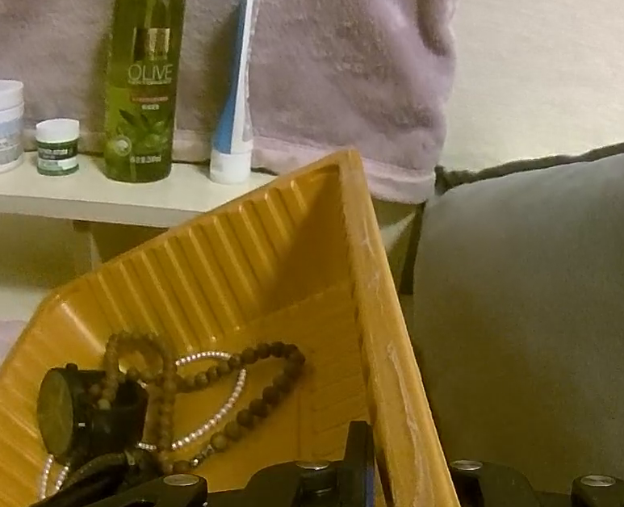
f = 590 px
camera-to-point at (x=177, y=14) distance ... 34.1 centimeters
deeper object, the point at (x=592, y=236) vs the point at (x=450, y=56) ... The point at (x=450, y=56)
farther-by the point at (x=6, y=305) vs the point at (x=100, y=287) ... 7.0 centimeters
